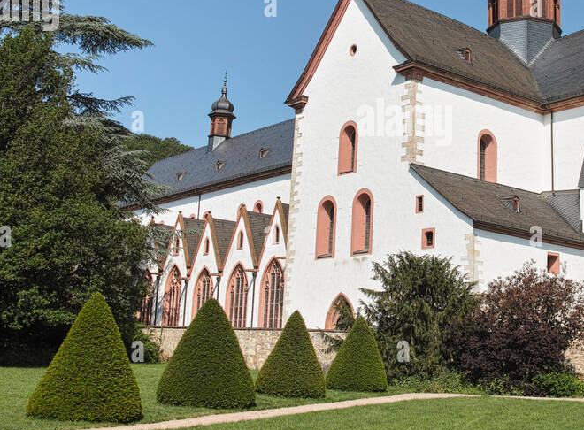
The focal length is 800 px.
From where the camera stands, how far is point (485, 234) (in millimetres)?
25639

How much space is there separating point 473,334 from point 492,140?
10981mm

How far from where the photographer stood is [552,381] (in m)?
21.7

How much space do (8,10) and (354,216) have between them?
1705 centimetres

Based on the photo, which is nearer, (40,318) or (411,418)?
(411,418)

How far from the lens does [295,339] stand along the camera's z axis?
2023 cm

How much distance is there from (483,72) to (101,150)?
15706 millimetres

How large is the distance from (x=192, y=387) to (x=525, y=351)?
9417mm

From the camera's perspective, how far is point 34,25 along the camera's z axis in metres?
35.0

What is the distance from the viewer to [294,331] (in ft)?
66.5

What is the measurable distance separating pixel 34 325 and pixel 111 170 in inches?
287

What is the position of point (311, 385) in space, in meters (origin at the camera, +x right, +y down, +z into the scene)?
(0.50, 4.12, 19.88)

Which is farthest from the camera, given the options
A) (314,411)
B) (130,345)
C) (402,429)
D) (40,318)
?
(130,345)

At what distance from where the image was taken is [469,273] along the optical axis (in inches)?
986

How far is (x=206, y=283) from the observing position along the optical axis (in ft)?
147

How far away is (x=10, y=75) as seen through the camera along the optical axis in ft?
98.4

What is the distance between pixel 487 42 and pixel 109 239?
1899 centimetres

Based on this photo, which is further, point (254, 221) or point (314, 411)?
point (254, 221)

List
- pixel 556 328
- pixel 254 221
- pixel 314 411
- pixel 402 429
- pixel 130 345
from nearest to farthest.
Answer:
1. pixel 402 429
2. pixel 314 411
3. pixel 556 328
4. pixel 130 345
5. pixel 254 221

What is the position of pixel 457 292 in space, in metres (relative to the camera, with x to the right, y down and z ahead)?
(5.01, 2.35, 24.00)

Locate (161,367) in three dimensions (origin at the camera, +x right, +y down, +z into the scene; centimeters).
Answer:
(-479, 569, 3155)

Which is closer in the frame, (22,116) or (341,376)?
(341,376)

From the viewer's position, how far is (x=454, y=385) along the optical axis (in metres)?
22.4
